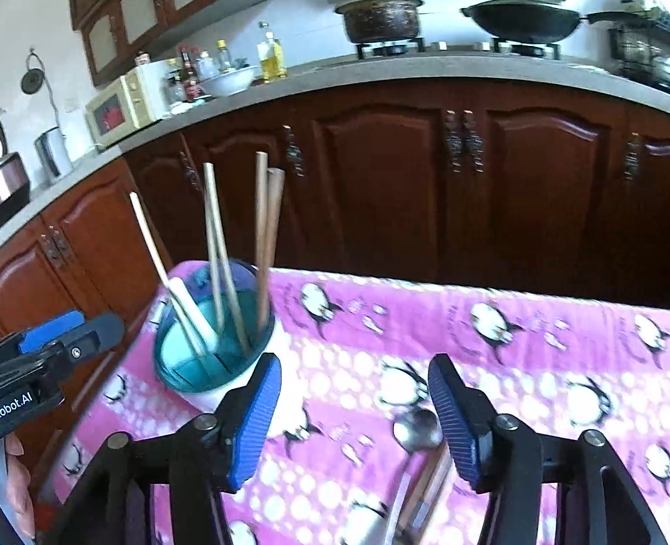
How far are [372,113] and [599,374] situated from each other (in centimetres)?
65.1

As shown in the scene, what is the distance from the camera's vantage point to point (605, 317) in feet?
0.758

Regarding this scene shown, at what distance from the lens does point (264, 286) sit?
221 millimetres

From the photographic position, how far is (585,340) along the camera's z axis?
233mm

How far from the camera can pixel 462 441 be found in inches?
2.96

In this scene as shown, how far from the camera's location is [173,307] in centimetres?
27.1

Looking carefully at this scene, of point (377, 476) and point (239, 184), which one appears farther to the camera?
point (239, 184)

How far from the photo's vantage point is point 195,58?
0.967 metres

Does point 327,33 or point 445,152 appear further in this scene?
point 327,33

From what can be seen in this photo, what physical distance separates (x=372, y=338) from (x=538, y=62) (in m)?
0.604

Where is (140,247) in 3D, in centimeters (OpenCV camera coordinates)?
(-81.0, -11.0, 112.6)

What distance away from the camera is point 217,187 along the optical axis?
93.7 centimetres

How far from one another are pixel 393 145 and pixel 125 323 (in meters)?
1.186

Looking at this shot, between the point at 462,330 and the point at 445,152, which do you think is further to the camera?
the point at 445,152

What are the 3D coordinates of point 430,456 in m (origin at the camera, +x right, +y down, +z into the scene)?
(0.082, 0.160, 0.231)

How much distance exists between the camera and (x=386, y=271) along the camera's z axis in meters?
0.918

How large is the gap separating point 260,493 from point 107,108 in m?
1.645

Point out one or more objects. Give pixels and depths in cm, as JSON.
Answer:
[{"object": "cloth", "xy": [551, 353], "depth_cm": 24.7}, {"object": "metal spoon", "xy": [416, 434], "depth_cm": 25.1}, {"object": "cup", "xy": [209, 357], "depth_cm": 26.6}, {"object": "brown chopstick", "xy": [421, 489], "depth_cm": 20.8}]
